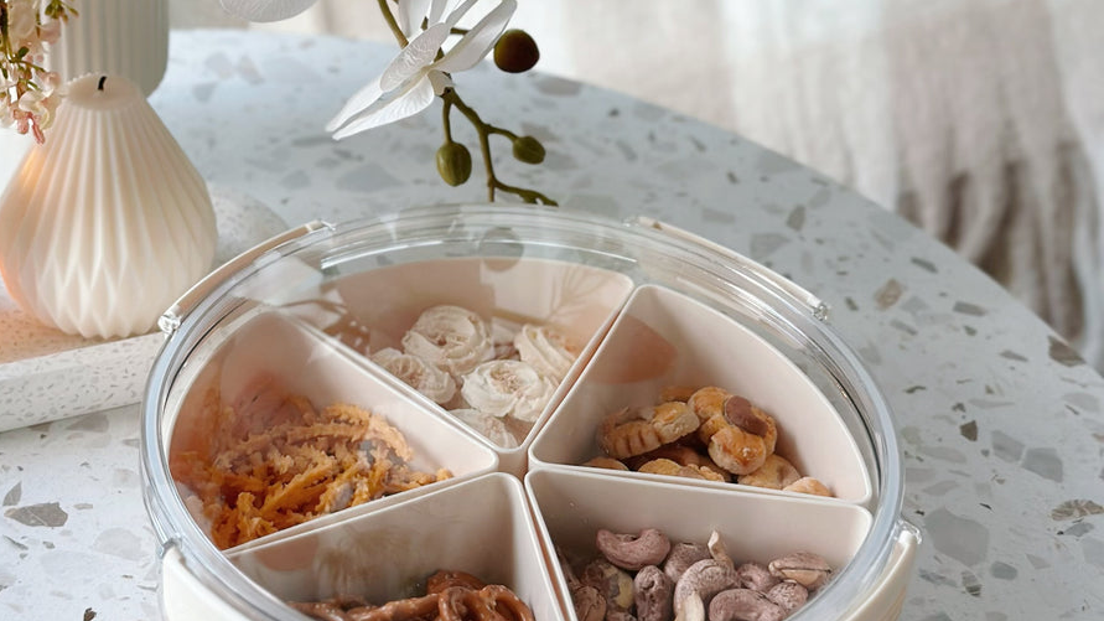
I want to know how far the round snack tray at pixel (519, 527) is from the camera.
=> 90.1 cm
